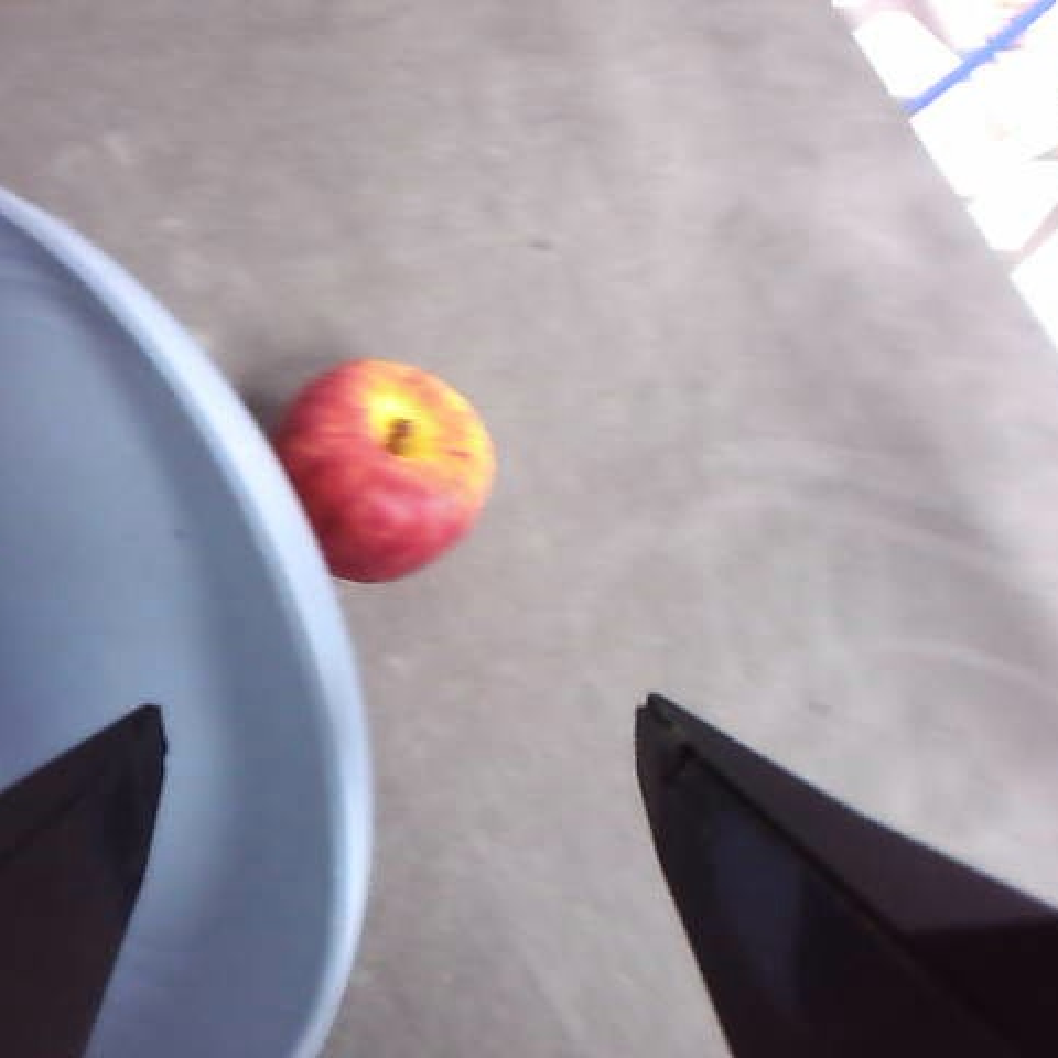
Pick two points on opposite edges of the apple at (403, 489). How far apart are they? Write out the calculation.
Real size ≈ 7.4 cm
Edges: (345, 362), (435, 558)
Size in the image = √((435 − 345)² + (558 − 362)²) = 216 px
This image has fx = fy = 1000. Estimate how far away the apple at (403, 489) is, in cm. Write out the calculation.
Depth = focal length × real size ÷ size in the image = 1000 × 7.4 ÷ 216 = 34.3 cm
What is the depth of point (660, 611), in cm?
43.7
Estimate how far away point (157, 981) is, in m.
0.211
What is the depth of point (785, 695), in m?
0.453
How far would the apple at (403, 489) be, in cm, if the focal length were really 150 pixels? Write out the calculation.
Depth = focal length × real size ÷ size in the image = 150 × 7.4 ÷ 216 = 5.1 cm
